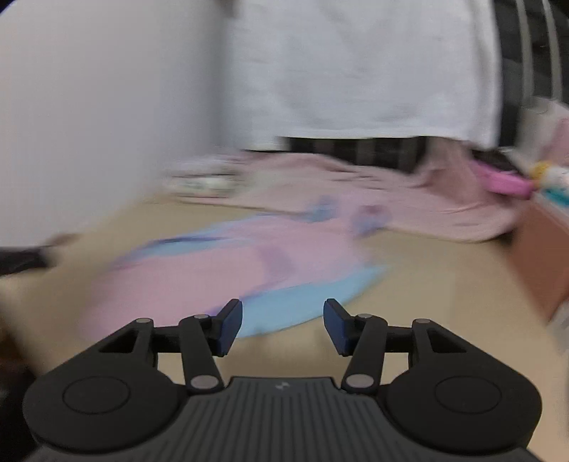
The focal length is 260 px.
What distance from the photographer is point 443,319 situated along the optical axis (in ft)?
0.847

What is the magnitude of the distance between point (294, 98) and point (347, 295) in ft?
1.982

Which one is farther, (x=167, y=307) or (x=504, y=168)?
(x=504, y=168)

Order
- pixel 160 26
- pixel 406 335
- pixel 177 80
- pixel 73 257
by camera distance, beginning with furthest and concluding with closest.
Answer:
pixel 177 80 → pixel 160 26 → pixel 73 257 → pixel 406 335

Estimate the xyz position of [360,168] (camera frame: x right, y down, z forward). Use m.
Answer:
(0.222, -0.202, 0.705)

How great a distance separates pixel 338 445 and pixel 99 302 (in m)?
0.351

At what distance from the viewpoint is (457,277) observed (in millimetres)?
328

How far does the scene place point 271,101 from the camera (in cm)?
69.7

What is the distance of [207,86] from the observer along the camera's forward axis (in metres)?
0.818

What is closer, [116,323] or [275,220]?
[116,323]

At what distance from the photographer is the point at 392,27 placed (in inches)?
19.13

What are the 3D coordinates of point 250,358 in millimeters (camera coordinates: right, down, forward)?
(-28, 110, 227)

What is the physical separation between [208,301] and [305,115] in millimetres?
604

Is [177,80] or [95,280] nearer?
[95,280]

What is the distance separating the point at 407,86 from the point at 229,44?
2.258 feet

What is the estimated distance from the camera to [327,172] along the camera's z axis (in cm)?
70.3

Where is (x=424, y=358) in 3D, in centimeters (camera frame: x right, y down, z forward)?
(4.0, 3.3, 6.1)

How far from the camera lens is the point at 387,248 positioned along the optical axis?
40.7 centimetres

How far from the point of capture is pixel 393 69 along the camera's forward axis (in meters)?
0.541

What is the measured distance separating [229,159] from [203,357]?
0.568 metres

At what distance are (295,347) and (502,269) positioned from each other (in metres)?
0.381

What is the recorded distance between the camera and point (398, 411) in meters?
0.042

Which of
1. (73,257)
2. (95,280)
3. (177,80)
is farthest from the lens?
(177,80)
